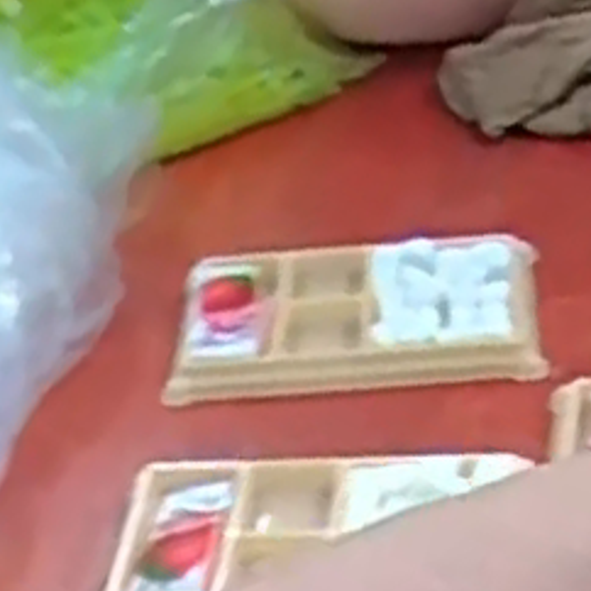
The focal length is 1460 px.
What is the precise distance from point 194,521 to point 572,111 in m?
0.27

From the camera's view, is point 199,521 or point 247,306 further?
point 247,306

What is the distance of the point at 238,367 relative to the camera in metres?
0.53

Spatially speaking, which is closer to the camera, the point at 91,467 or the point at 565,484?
the point at 565,484

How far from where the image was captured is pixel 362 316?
21.44 inches

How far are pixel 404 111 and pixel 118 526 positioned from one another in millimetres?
270

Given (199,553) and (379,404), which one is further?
(379,404)

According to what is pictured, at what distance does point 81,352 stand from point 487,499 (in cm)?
35.0

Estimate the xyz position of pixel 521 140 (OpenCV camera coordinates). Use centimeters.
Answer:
(9.9, -6.8, 63.8)

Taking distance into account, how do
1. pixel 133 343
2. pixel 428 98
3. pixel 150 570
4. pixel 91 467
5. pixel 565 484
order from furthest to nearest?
pixel 428 98
pixel 133 343
pixel 91 467
pixel 150 570
pixel 565 484

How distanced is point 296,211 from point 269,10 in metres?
0.09

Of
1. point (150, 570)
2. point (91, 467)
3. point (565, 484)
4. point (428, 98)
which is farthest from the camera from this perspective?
point (428, 98)

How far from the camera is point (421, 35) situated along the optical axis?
680 mm

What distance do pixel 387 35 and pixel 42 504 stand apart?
0.975 ft

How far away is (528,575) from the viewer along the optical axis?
22.9cm

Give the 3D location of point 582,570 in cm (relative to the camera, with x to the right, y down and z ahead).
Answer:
(4.6, 4.4, 23.0)

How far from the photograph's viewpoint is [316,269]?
22.92 inches

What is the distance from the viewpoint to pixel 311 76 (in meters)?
0.69

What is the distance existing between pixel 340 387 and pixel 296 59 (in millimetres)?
215

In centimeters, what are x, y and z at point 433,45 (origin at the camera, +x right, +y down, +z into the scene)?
(6.5, -11.7, 68.4)

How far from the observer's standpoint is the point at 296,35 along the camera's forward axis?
682 mm

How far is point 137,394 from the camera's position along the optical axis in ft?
1.82

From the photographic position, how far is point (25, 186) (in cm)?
55.2
